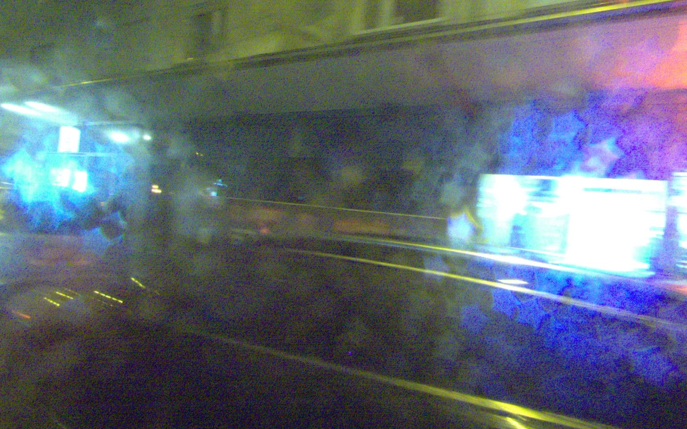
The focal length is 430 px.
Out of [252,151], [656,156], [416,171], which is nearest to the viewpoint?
[656,156]

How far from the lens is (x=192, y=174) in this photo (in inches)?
413

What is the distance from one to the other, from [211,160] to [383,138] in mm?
4625

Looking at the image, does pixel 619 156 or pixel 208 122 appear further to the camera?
pixel 208 122

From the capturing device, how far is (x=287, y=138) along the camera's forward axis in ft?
29.3

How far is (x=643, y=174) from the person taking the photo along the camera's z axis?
546 centimetres

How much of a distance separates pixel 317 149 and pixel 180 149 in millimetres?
4304

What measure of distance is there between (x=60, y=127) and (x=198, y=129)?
6.80 meters

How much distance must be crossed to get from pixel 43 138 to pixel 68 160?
187 centimetres

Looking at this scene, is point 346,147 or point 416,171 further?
point 346,147

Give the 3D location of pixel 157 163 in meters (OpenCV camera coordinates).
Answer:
(-4.88, -1.27, 11.39)

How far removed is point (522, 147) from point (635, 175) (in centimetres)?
149

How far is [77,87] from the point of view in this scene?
9789 millimetres

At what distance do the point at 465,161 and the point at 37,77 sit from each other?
12538mm

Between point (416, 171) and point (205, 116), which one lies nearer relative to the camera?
point (416, 171)

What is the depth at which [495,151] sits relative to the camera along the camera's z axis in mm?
6531

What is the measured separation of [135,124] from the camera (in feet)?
37.6

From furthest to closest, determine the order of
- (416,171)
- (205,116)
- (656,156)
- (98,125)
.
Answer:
(98,125), (205,116), (416,171), (656,156)

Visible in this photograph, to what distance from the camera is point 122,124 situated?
1094cm

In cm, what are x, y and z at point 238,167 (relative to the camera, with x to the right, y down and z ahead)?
(-287, -124, 1184)

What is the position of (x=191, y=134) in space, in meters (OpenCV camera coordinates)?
(-3.73, -1.88, 10.68)

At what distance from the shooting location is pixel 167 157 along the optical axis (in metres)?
11.1

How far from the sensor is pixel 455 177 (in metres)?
6.76
